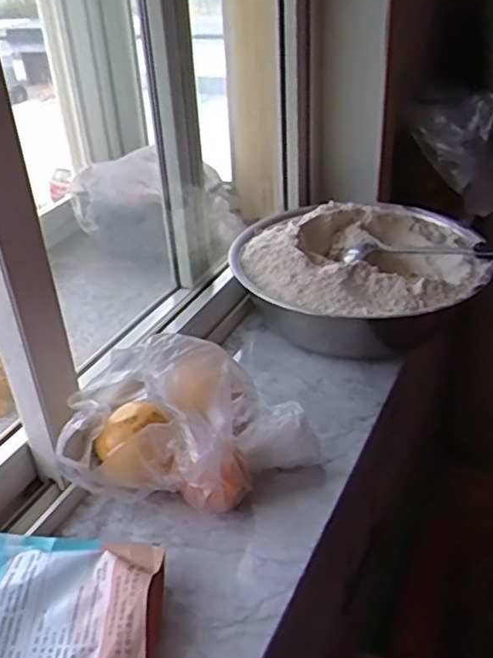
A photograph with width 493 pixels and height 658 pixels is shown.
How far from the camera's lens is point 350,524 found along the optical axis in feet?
3.740

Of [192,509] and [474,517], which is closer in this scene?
[192,509]

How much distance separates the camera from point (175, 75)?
835 millimetres

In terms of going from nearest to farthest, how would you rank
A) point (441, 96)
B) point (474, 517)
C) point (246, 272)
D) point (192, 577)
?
point (192, 577) → point (246, 272) → point (441, 96) → point (474, 517)

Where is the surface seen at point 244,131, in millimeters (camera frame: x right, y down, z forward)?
(-5, -396, 1310)

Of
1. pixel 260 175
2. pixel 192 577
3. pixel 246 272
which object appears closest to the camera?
pixel 192 577

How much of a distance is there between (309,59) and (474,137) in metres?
0.330

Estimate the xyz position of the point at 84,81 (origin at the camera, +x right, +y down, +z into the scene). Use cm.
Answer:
(-33.5, -51.0, 132.6)

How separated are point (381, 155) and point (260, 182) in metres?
0.253

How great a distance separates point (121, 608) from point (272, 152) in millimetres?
928

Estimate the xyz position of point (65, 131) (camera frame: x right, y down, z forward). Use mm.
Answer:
(-397, -430, 1398)

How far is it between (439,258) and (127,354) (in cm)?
53.4

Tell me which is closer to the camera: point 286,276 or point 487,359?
point 286,276

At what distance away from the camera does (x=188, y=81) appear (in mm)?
852

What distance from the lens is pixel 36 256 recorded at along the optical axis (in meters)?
0.586

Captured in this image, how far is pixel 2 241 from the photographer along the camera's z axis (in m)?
0.546

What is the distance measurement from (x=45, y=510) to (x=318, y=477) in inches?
12.15

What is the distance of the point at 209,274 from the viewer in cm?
99.2

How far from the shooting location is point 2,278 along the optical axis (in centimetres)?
56.3

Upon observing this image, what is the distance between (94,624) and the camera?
1.785 ft

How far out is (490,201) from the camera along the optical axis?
118.5 cm

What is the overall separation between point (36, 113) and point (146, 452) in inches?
40.87

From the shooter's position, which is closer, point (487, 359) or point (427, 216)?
point (427, 216)
